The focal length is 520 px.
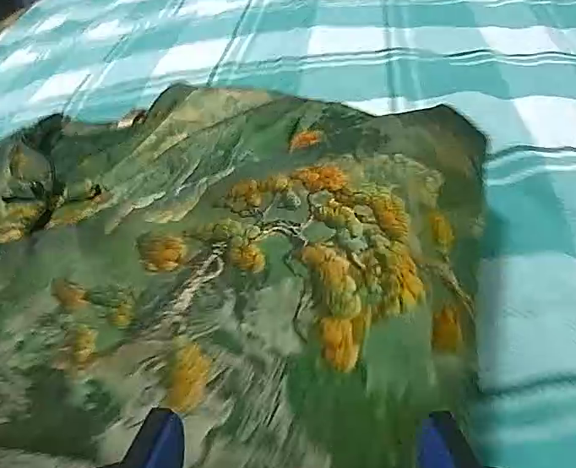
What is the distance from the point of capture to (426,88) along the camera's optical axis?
403mm

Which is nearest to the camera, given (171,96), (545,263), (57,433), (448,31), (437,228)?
(57,433)

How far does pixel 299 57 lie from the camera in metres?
0.486

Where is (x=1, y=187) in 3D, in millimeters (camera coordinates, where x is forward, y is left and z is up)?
(370, 228, 41)

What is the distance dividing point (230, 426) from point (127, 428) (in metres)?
0.040

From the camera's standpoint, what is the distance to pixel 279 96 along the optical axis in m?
0.357

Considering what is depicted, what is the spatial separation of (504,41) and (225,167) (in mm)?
327

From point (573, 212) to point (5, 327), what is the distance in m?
0.317

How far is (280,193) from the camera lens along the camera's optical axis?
242mm

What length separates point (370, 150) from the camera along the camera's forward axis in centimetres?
25.2

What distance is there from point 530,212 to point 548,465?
154 mm

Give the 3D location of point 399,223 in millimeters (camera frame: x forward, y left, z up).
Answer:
(214, -46, 5)

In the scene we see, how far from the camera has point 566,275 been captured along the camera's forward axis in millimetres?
241

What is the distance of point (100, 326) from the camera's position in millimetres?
216

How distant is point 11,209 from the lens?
345 mm

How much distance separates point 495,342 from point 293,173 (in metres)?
0.124

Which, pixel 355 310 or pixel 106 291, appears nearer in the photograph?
pixel 355 310

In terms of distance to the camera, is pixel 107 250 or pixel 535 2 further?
pixel 535 2

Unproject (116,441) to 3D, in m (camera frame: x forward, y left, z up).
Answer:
(0.169, 0.062, -0.073)

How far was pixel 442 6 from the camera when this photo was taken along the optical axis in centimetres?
54.2

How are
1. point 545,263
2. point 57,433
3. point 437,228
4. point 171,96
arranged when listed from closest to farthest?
point 57,433 → point 437,228 → point 545,263 → point 171,96

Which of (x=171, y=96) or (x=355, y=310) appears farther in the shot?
(x=171, y=96)

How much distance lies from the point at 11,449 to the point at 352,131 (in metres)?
0.232
